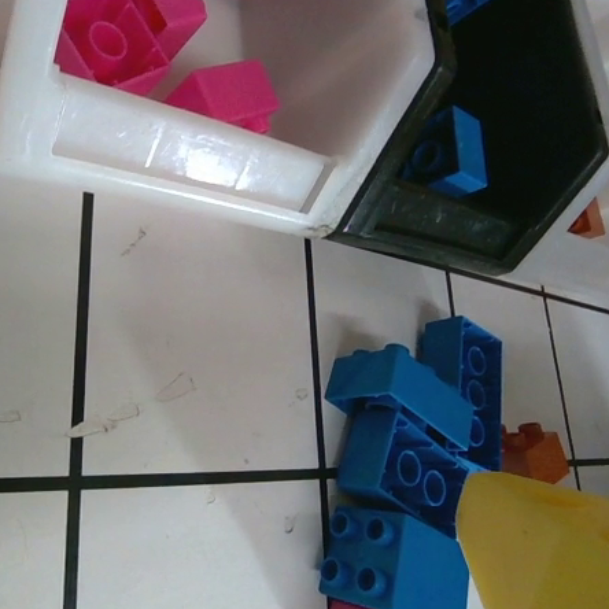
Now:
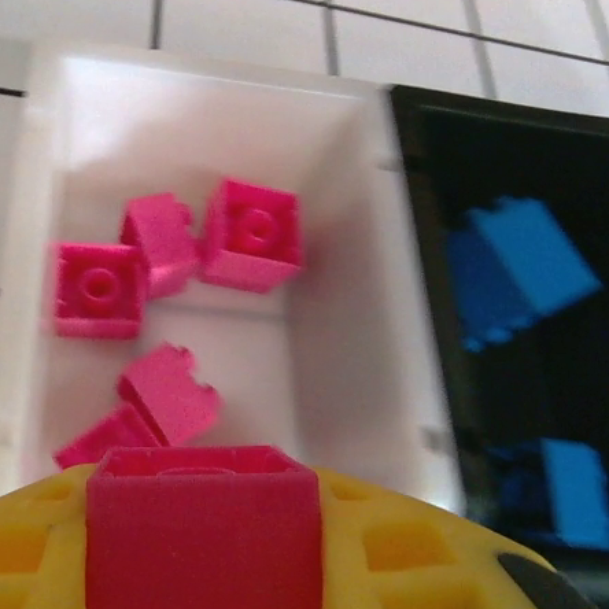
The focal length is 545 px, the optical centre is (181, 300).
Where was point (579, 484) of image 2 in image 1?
[472, 142]
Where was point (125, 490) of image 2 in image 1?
on the gripper
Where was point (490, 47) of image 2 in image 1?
out of view
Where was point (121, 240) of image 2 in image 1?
out of view
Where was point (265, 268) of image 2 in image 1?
out of view
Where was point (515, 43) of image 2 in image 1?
out of view
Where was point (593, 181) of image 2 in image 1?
out of view
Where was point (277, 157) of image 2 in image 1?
out of view
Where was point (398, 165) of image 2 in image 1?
out of view
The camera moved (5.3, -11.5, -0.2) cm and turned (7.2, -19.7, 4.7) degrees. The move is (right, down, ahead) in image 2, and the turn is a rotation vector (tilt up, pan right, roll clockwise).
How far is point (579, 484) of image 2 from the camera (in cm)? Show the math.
Match in image 1: (472, 142)
Lens distortion: small
With the camera's turn undone = (472, 142) rotated by (-7.2, 19.7, -4.7) degrees = (745, 141)
Parallax in y = 141 − 484 = -343 px
Pixels from centre = 141 − 300 = -159 px
Depth = (focal length × move down − pixels from centre × move ahead) / parallax = (545 × (-11.5) − (-159) × (-0.2)) / (-343) = (-6267.5 − 31.8) / (-343) = -6299.3 / (-343) = 18.4 cm
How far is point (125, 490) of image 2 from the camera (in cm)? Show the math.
Match in image 1: it moves with the camera, so can't triangulate
Depth by eye ≈ 5.9 cm
